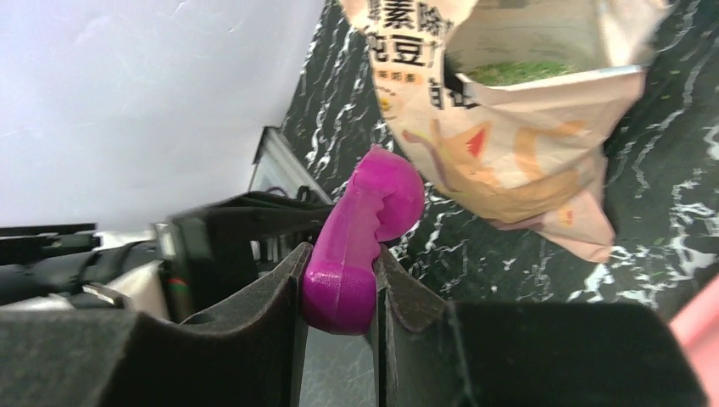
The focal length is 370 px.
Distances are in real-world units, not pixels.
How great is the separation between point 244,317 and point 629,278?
13.92 inches

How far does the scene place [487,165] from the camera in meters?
0.281

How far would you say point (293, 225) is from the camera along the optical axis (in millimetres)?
228

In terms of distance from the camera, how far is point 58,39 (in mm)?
505

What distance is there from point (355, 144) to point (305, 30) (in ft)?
0.842

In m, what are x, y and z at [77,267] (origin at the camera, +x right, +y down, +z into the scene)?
(-0.159, 0.034, 0.204)

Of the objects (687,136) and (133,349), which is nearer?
(133,349)

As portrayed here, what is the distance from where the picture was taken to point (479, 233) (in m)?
0.421

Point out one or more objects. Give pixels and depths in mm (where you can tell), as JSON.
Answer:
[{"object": "purple scoop", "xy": [373, 208]}, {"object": "beige litter bag", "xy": [509, 144], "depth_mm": 260}]

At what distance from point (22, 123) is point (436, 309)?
712 millimetres

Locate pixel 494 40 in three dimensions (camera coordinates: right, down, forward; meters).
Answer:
(0.108, -0.134, 0.293)

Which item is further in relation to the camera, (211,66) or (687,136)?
(211,66)

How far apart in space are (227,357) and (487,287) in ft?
1.324

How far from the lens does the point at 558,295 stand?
1.175 ft

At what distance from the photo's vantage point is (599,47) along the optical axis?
218mm

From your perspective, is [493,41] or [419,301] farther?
[493,41]

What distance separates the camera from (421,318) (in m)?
0.074

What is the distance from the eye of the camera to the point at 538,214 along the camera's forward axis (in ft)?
1.062
